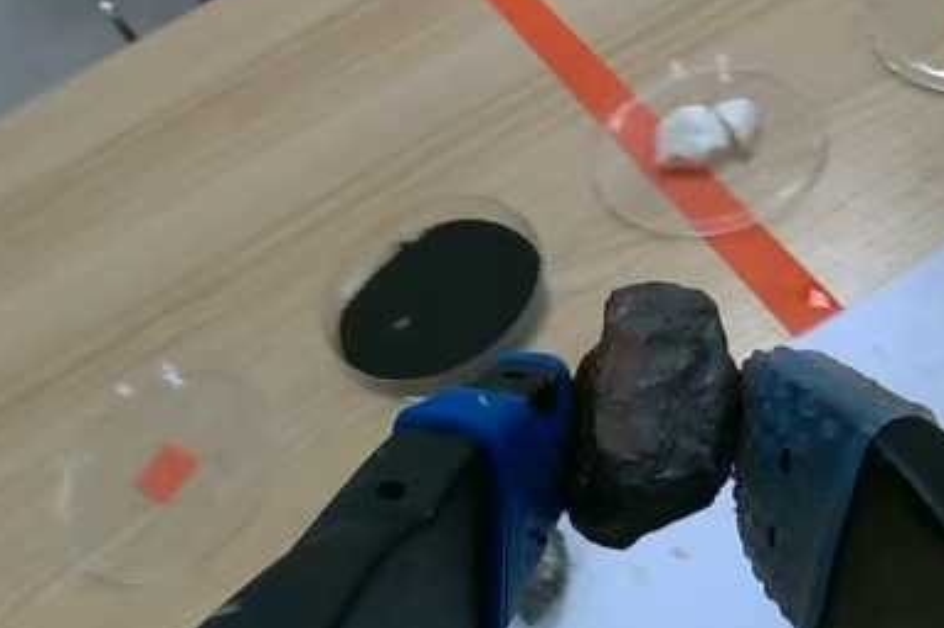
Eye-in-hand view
wondering how long the dark brown lumpy mineral seen at [661, 380] is
Report lengths in centimetres. Answer: 4 cm
camera to the dark brown lumpy mineral seen at [661, 380] distance pls
Report lengths in centimetres. Answer: 14 cm
